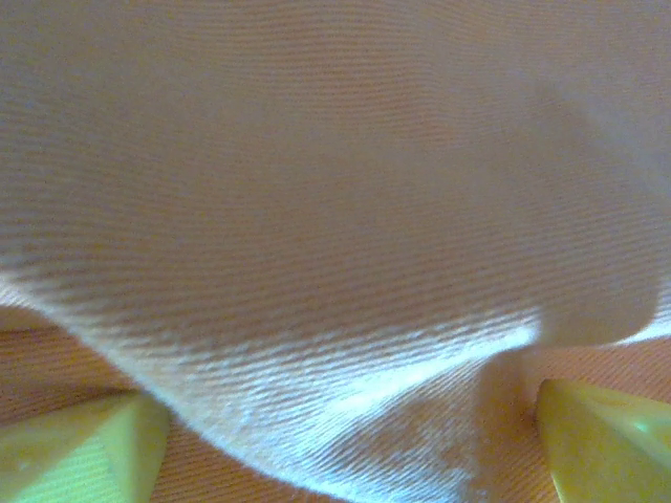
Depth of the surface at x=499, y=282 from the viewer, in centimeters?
7.0 cm
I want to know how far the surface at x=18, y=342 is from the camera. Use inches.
3.3 in
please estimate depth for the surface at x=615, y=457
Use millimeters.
67 mm
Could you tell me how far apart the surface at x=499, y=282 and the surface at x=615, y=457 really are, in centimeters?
3.4 cm
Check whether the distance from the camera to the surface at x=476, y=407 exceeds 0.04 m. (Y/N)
Y
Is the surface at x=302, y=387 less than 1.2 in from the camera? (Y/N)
N
